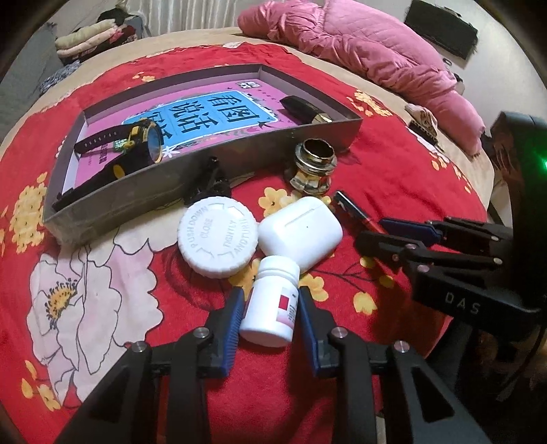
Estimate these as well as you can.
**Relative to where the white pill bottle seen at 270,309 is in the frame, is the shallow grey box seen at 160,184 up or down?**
Up.

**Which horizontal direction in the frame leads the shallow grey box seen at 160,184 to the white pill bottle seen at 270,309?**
Right.

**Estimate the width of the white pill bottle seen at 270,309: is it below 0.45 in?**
No.

